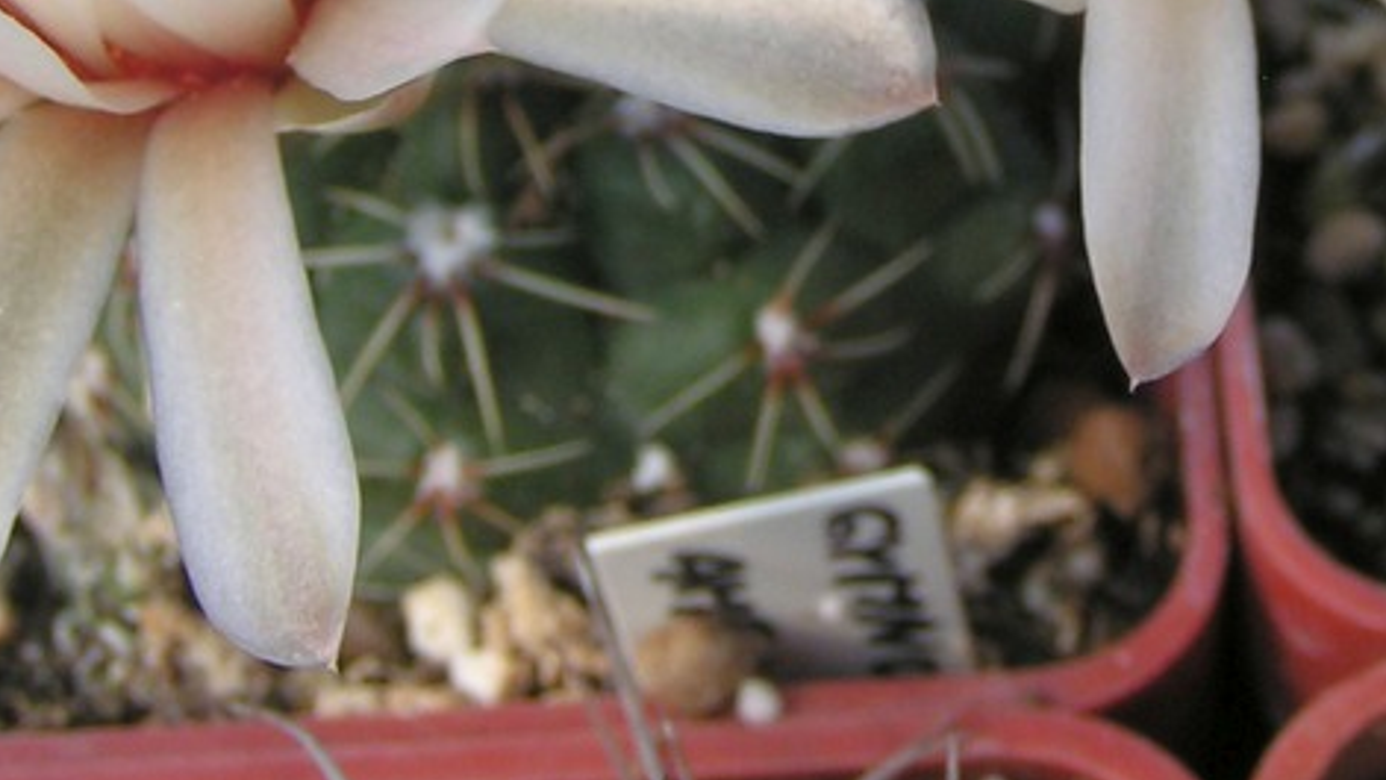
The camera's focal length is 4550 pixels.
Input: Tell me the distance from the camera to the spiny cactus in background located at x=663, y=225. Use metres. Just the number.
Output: 0.19
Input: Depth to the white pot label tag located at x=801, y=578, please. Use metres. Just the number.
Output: 0.20
